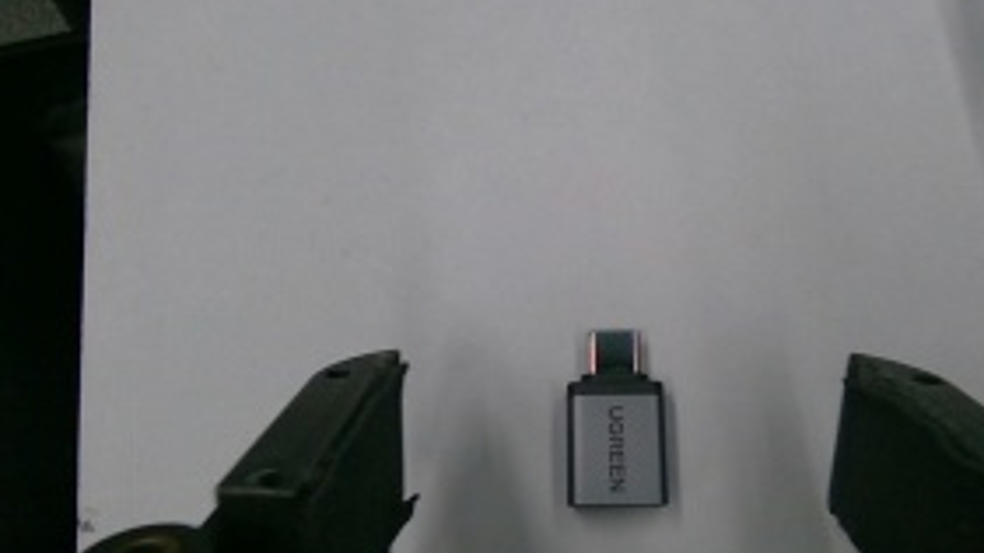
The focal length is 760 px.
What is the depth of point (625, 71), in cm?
13.3
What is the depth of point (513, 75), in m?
0.134
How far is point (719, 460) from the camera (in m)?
0.116
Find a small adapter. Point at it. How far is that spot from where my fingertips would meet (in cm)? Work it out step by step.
Where the fingertips would meet: at (605, 390), depth ≈ 11.2 cm
Small adapter: at (614, 400), depth ≈ 11.1 cm
Forward = object depth - fingertip depth = 11.1 - 11.2 = -0.1 cm
Right of the fingertips ≈ 0.1 cm
Down from the fingertips ≈ 0.1 cm
Total distance = √(forward² + right² + down²) = √((-0.1)² + 0.1² + 0.1²) = 0.2 cm
